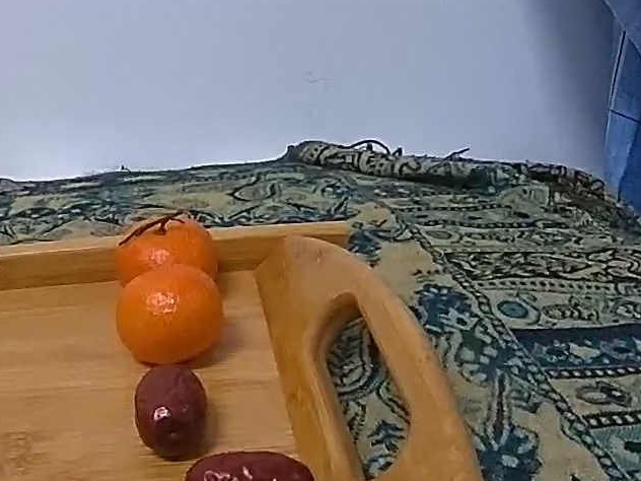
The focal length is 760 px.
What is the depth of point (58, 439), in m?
0.222
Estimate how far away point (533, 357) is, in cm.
26.6
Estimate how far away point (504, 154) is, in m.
0.670
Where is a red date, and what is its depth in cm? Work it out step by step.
Pixel: (170, 408)
Endpoints: (170, 364), (170, 460)
Size in pixels = 460 − 364 = 96 px
Physical size ≈ 2.7 cm
Distance = focal length × physical size ÷ size in pixels = 760 × 2.7 ÷ 96 = 21.4 cm
